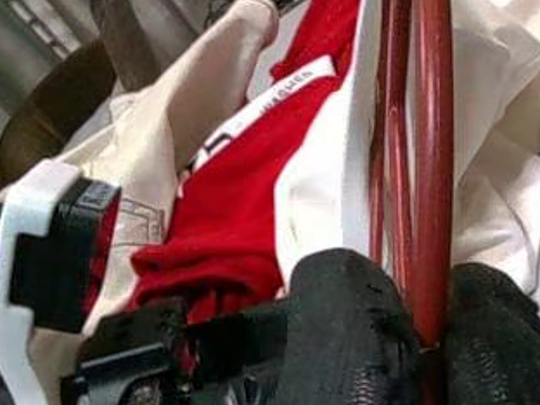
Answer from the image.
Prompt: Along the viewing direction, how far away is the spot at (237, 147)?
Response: 40.9cm

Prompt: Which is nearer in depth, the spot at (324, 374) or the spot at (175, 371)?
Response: the spot at (324, 374)

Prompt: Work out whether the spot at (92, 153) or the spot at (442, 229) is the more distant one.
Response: the spot at (92, 153)

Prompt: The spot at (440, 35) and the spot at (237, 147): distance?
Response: 33.2cm

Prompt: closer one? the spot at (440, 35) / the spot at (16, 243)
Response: the spot at (440, 35)

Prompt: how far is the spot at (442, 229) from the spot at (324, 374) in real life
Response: 2.4cm

